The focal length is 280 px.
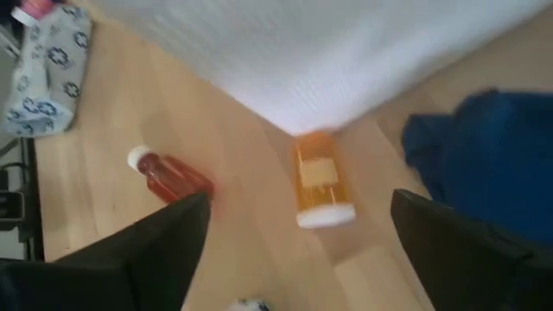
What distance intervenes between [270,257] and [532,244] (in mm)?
199

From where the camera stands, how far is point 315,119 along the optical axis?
214 millimetres

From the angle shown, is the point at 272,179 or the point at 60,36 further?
the point at 60,36

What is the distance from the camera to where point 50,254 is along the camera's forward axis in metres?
0.34

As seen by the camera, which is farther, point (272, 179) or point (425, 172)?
point (272, 179)

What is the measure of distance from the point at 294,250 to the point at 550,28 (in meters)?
0.26

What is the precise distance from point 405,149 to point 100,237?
0.34 meters

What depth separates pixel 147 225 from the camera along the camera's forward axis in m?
0.07

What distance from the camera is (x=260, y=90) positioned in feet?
0.50

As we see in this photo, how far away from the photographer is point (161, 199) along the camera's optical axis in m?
0.28

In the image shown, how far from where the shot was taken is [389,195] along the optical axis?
0.720 feet

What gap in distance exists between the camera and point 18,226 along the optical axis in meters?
0.35

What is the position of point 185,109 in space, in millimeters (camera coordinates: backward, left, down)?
(-325, 106, -50)

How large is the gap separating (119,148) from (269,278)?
9.79 inches

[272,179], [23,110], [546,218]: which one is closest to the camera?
[546,218]

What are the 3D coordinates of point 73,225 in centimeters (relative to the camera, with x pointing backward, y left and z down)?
(-34.1, 25.1, 9.1)

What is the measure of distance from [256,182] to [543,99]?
0.692ft

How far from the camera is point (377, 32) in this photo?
5.71 inches

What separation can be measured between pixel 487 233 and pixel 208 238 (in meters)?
0.24

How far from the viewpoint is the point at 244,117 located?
29.1 cm

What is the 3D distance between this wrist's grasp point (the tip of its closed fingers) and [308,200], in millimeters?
100

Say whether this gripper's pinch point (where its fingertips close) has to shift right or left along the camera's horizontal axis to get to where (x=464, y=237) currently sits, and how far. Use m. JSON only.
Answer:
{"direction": "right", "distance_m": 0.038}

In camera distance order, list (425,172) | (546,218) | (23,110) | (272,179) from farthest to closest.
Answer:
(23,110) → (272,179) → (425,172) → (546,218)

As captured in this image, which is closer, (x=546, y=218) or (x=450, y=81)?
(x=546, y=218)

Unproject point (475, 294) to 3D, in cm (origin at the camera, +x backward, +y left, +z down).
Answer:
(-6.8, -4.9, 3.5)

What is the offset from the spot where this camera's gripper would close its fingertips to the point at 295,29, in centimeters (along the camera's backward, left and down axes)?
(-1.2, 0.2, -7.2)

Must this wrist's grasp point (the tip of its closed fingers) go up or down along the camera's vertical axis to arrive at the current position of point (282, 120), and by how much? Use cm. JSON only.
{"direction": "up", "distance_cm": 4.1}
